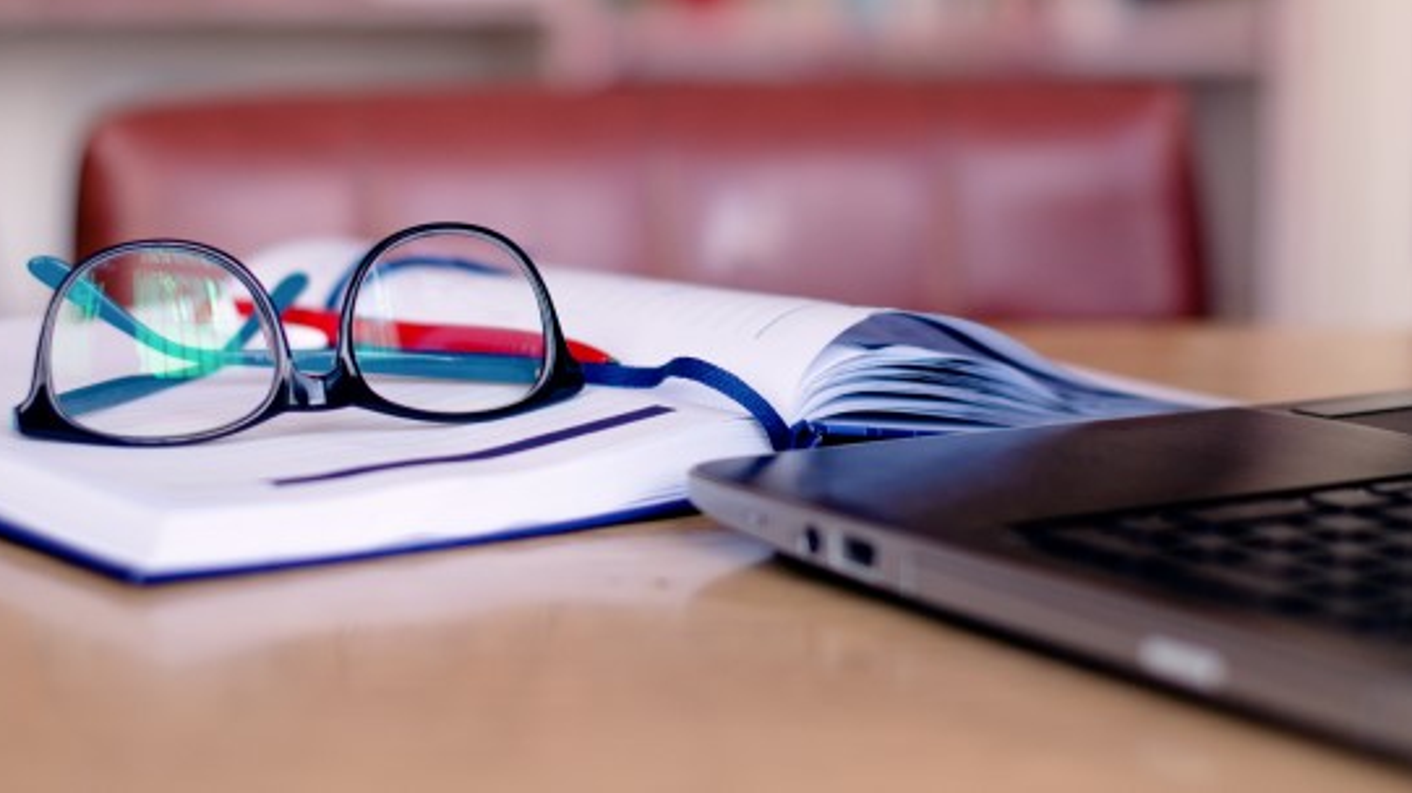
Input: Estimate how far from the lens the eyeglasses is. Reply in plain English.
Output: The depth is 31.4 inches.
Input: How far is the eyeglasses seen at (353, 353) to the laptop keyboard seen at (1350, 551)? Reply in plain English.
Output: Somewhere around 10.3 inches.
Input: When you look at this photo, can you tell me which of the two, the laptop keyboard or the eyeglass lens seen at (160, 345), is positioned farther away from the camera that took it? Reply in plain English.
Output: The eyeglass lens, I'd say.
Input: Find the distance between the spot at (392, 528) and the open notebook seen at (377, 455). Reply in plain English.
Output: Around 1.8 inches, point to point.
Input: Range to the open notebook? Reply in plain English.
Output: 29.7 inches, roughly.
